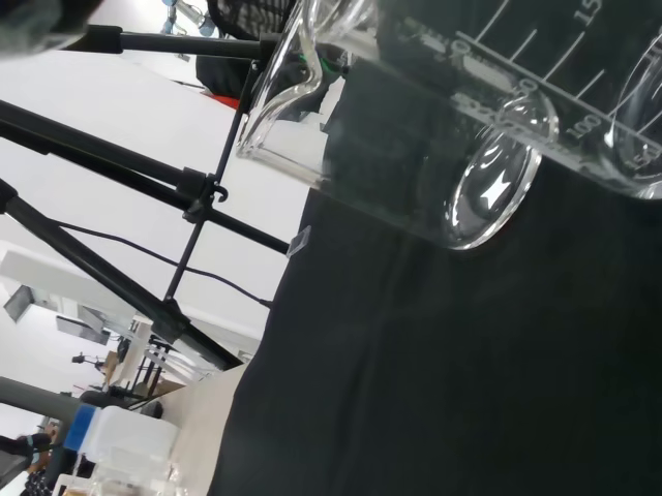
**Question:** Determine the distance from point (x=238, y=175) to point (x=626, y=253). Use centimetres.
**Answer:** 204.1 cm

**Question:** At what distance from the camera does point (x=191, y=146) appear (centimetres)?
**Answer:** 214.6 cm

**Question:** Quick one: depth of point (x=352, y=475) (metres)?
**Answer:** 0.267 m

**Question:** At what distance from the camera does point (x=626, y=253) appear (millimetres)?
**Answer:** 167 mm

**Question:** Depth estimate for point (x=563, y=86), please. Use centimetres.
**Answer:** 13.5 cm

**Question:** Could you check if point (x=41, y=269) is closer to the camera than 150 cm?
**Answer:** no

